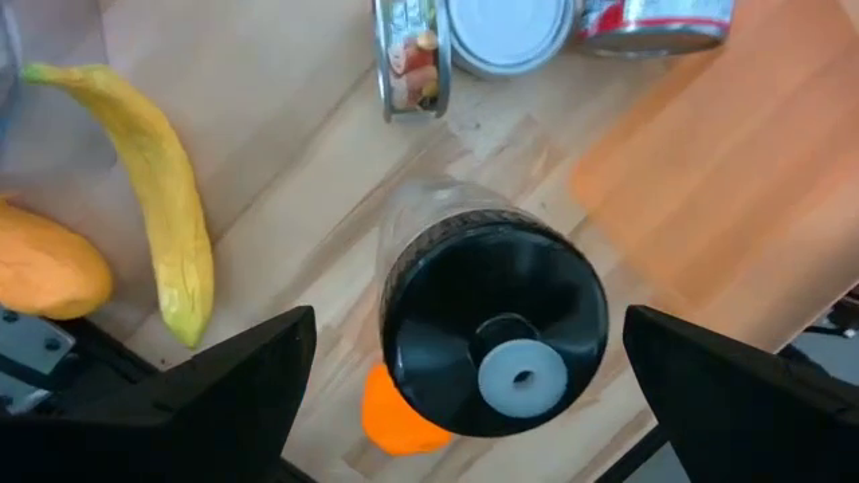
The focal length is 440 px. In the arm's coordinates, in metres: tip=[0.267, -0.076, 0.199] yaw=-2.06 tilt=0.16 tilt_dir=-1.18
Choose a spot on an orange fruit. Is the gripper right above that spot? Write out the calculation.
Orange fruit: pixel (48, 262)
Going straight down, the gripper lands at: (473, 321)
Offset right in the picture ≈ -0.228 m
Offset up in the picture ≈ -0.024 m (measured parallel to the ground, though from here the point appears above the landing spot)
Picture right, in the arm's axes = (cos(yaw), sin(yaw)) = (cos(-2.06), sin(-2.06)) = (-0.470, -0.883)
Picture up, in the arm's axes = (-sin(yaw), cos(yaw)) = (0.883, -0.470)
Move = offset right × picture right + offset up × picture up = -0.228 × (-0.470, -0.883) + (-0.024) × (0.883, -0.470) = (0.086, 0.213) m
New position = tip + move = (0.267, -0.076) + (0.086, 0.213) = (0.353, 0.137) m
Distance to move = √(0.086² + 0.213²) = 0.230 m
Lined up (within 0.02 m)? 0.230 ≥ 0.02, so no
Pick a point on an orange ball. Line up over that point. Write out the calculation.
Orange ball: pixel (396, 412)
Going straight down, the gripper lands at: (473, 321)
Offset right in the picture ≈ -0.020 m
Offset up in the picture ≈ -0.134 m
Picture right, in the arm's axes = (cos(yaw), sin(yaw)) = (cos(-2.06), sin(-2.06)) = (-0.470, -0.883)
Picture up, in the arm's axes = (-sin(yaw), cos(yaw)) = (0.883, -0.470)
Move = offset right × picture right + offset up × picture up = -0.020 × (-0.470, -0.883) + (-0.134) × (0.883, -0.470) = (-0.109, 0.081) m
New position = tip + move = (0.267, -0.076) + (-0.109, 0.081) = (0.158, 0.005) m
Distance to move = √((-0.109)² + 0.081²) = 0.136 m
Lined up before moving (within 0.02 m)? 0.136 ≥ 0.02, so no
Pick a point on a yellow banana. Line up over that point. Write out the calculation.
Yellow banana: pixel (160, 201)
Going straight down, the gripper lands at: (473, 321)
Offset right in the picture ≈ -0.169 m
Offset up in the picture ≈ 0.009 m
Picture right, in the arm's axes = (cos(yaw), sin(yaw)) = (cos(-2.06), sin(-2.06)) = (-0.470, -0.883)
Picture up, in the arm's axes = (-sin(yaw), cos(yaw)) = (0.883, -0.470)
Move = offset right × picture right + offset up × picture up = -0.169 × (-0.470, -0.883) + 0.009 × (0.883, -0.470) = (0.087, 0.145) m
New position = tip + move = (0.267, -0.076) + (0.087, 0.145) = (0.354, 0.069) m
Distance to move = √(0.087² + 0.145²) = 0.169 m
Lined up before moving (within 0.02 m)? 0.169 ≥ 0.02, so no
